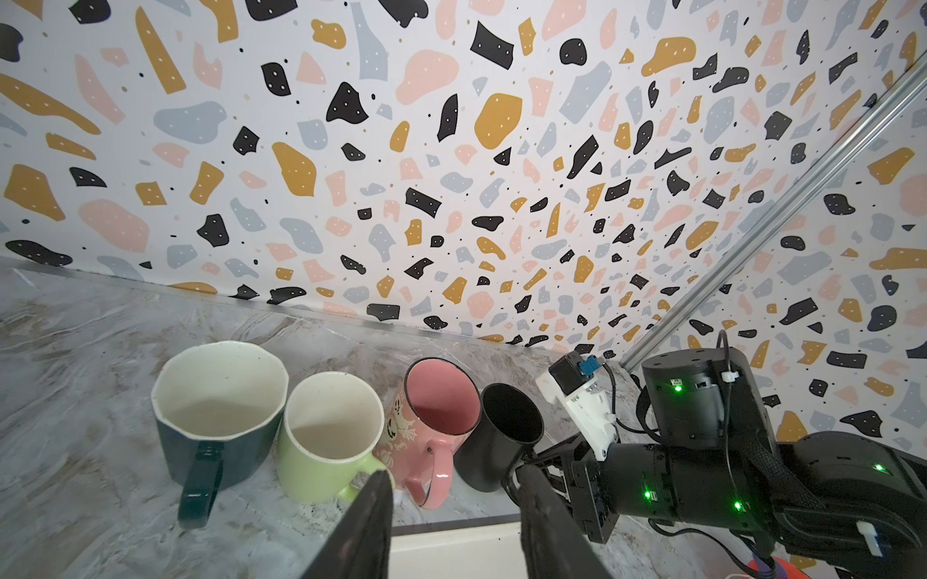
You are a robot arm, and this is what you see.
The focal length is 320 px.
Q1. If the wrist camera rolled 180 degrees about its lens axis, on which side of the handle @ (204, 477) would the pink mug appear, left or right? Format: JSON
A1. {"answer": "left"}

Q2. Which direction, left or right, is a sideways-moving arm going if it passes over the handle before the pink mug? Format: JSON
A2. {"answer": "right"}

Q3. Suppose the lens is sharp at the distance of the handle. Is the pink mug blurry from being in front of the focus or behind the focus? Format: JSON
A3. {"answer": "behind the focus"}

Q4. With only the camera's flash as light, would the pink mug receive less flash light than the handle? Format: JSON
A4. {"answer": "yes"}

